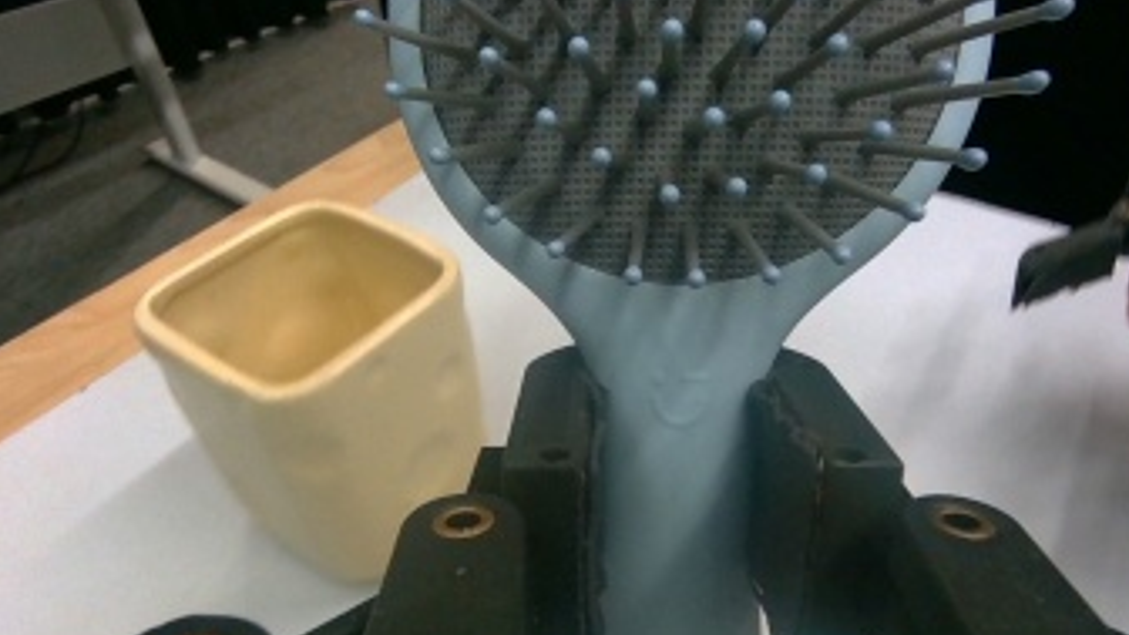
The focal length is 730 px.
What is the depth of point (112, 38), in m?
1.446
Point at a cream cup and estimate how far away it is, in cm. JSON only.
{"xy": [317, 374], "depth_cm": 20.5}
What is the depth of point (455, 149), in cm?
8.4
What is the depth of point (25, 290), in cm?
138.2
